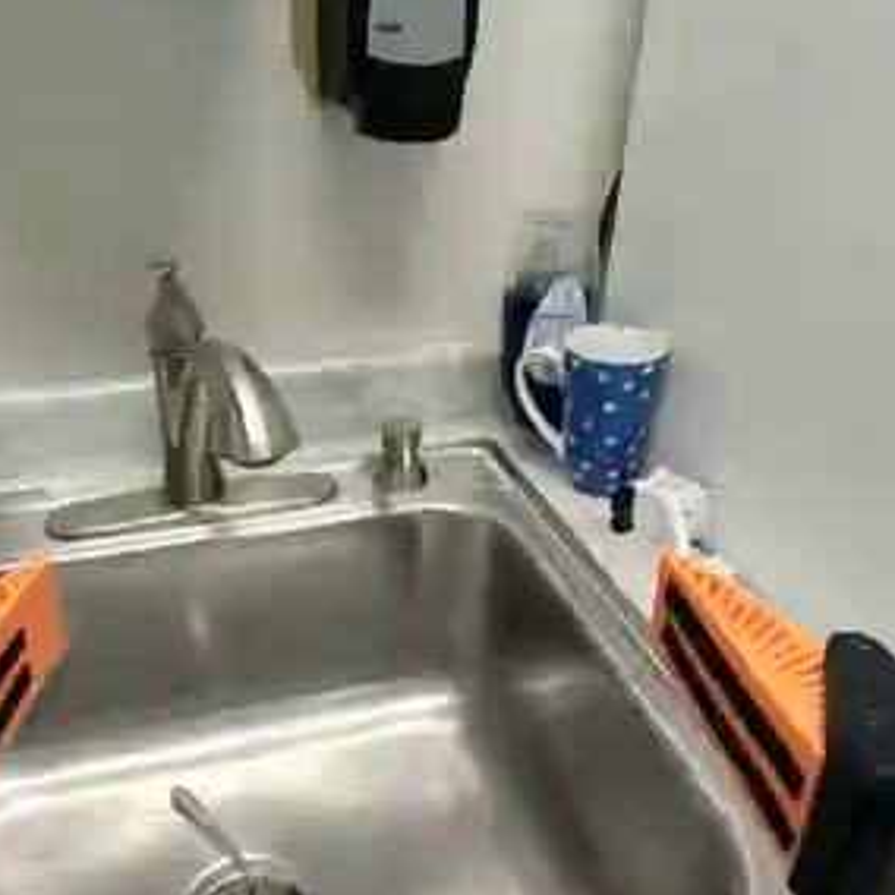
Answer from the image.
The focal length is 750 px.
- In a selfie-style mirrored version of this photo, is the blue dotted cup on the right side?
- No
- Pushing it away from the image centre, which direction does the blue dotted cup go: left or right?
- Right
